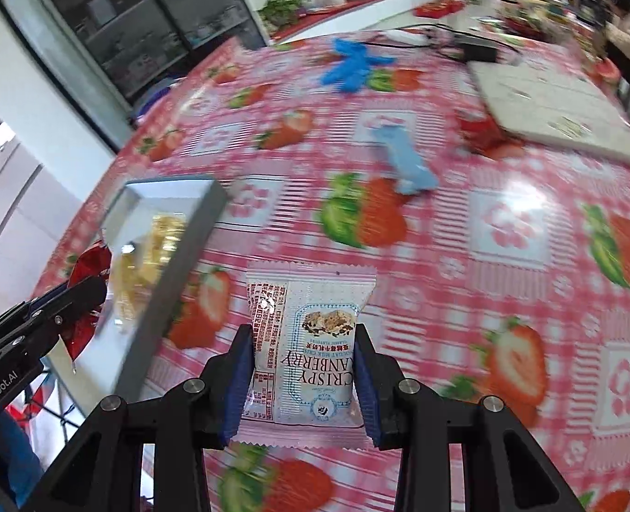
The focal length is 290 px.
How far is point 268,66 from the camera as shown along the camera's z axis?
505 mm

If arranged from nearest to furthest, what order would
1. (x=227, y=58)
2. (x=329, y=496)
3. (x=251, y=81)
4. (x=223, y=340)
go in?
1. (x=329, y=496)
2. (x=223, y=340)
3. (x=251, y=81)
4. (x=227, y=58)

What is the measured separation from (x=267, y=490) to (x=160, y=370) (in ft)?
0.472

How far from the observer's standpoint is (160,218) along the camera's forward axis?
10.54 inches

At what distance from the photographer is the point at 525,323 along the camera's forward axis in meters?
0.155

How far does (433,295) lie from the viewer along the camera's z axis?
187 millimetres

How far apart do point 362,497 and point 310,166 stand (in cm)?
29.4

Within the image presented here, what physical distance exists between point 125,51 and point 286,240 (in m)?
1.631

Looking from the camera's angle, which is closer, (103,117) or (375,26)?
(103,117)

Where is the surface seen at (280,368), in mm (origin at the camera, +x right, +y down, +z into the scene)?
(-13, 43, 102)

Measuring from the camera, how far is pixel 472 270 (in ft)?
0.610

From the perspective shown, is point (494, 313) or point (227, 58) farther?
point (227, 58)

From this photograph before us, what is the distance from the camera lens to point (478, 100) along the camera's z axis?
27.4cm

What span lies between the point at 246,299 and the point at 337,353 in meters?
0.145

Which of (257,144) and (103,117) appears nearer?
(257,144)

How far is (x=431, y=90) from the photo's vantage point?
305mm

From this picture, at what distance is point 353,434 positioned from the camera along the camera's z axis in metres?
0.094

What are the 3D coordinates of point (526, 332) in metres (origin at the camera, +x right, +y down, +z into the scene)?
(0.146, 0.052, 0.152)

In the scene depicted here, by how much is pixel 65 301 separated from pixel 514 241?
0.315 m

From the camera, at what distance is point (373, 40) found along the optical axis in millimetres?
434

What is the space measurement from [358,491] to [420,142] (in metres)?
0.305

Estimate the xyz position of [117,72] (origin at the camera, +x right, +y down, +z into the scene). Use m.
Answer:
(-1.029, -0.981, 1.010)

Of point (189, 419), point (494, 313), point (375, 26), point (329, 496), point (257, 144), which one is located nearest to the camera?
point (189, 419)
